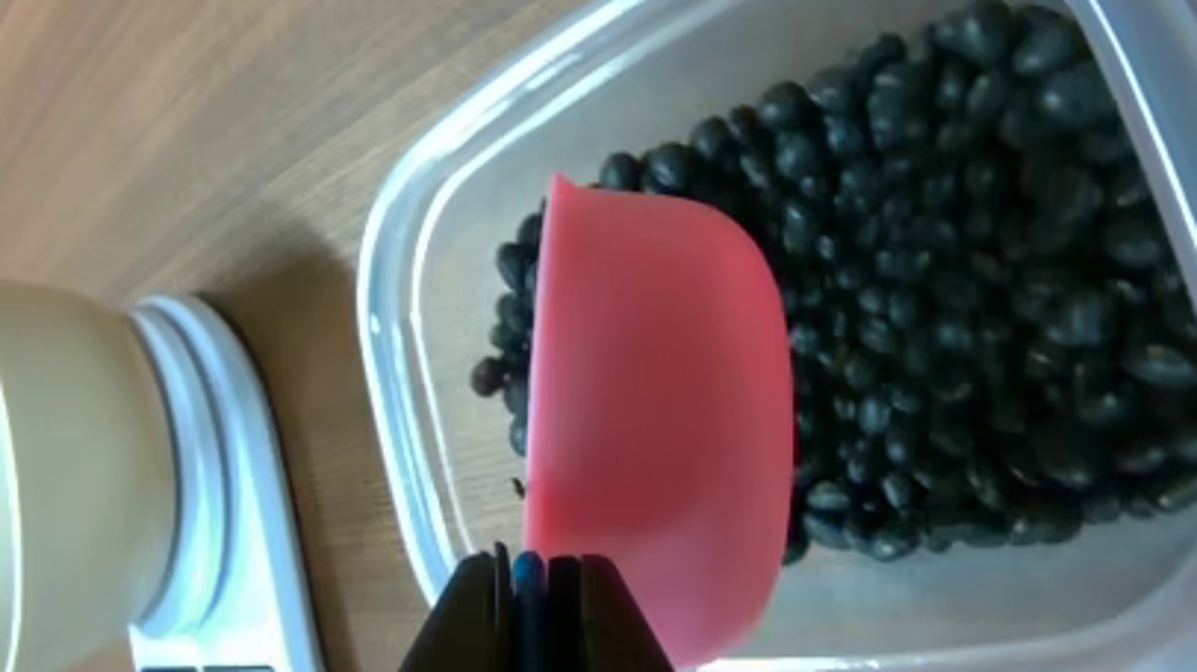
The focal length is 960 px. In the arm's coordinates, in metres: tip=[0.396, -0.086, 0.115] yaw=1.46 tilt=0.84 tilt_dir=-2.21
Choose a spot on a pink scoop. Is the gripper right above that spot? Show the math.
Pink scoop: pixel (658, 458)
Where the gripper would land: (716, 528)
Error right in the image ≈ -0.005 m
Error up in the image ≈ 0.009 m
Image right, in the arm's axes = (cos(yaw), sin(yaw)) = (cos(1.46), sin(1.46)) = (0.111, 0.994)
Image up, in the arm's axes = (-sin(yaw), cos(yaw)) = (-0.994, 0.111)
Move = error right × image right + error up × image up = -0.005 × (0.111, 0.994) + 0.009 × (-0.994, 0.111) = (-0.010, -0.004) m
Goal = tip + move = (0.396, -0.086) + (-0.010, -0.004) = (0.386, -0.090) m
Length of the move = √((-0.010)² + (-0.004)²) = 0.011 m
Lined up (within 0.02 m)? 0.011 < 0.02, so yes
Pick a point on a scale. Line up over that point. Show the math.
Scale: pixel (228, 652)
Where the gripper would land: (716, 528)
Error right in the image ≈ -0.285 m
Error up in the image ≈ -0.138 m
Image right, in the arm's axes = (cos(yaw), sin(yaw)) = (cos(1.46), sin(1.46)) = (0.111, 0.994)
Image up, in the arm's axes = (-sin(yaw), cos(yaw)) = (-0.994, 0.111)
Move = error right × image right + error up × image up = -0.285 × (0.111, 0.994) + (-0.138) × (-0.994, 0.111) = (0.106, -0.299) m
Goal = tip + move = (0.396, -0.086) + (0.106, -0.299) = (0.502, -0.385) m
Length of the move = √(0.106² + (-0.299)²) = 0.317 m
Lined up already (within 0.02 m)? 0.317 ≥ 0.02, so no
